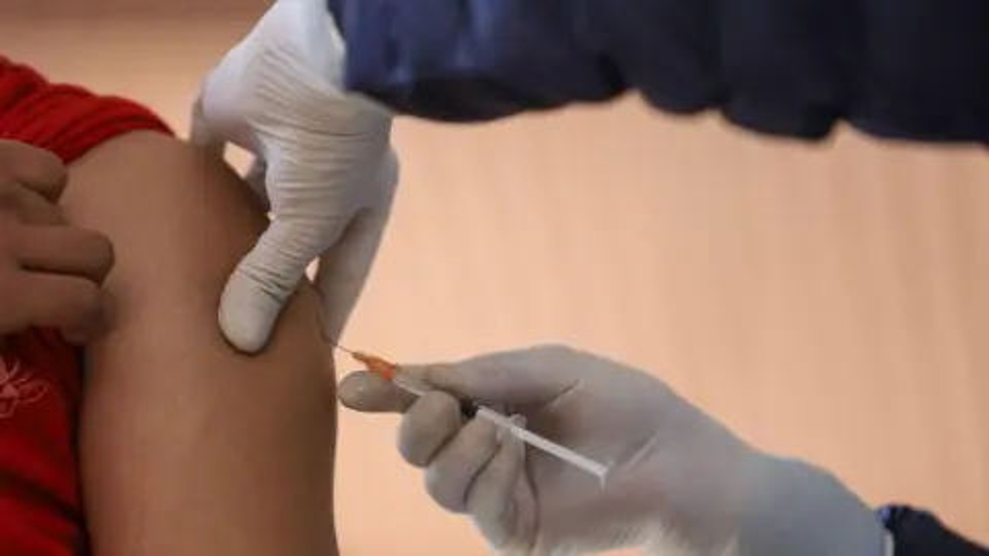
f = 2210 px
Compute the depth of the syringe at (x=476, y=412) in camera coordinates.
Approximately 86.1 centimeters

